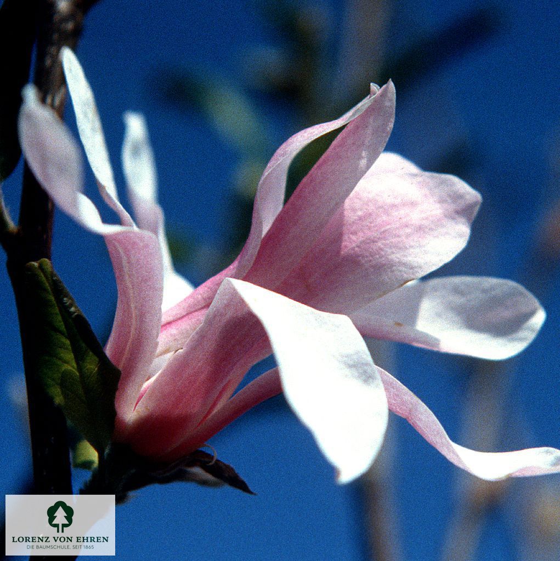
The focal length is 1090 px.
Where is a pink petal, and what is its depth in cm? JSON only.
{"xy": [120, 246], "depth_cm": 19.1}
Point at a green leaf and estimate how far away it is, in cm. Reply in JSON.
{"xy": [71, 356], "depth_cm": 19.3}
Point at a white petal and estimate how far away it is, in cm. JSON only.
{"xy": [324, 377], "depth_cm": 16.9}
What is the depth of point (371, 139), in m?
0.20
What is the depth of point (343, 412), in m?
0.17
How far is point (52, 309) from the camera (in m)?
0.19
